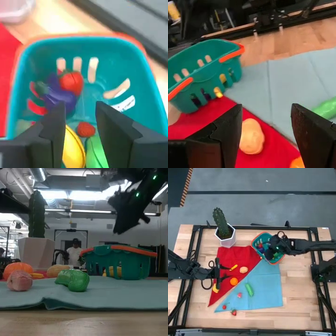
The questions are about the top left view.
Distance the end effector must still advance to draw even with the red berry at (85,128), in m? 0.095 m
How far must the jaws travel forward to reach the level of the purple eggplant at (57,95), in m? 0.116 m
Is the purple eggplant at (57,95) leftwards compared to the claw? yes
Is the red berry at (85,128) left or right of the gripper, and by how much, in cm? right 1.8 cm
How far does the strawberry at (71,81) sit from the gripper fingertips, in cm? 12.7 cm
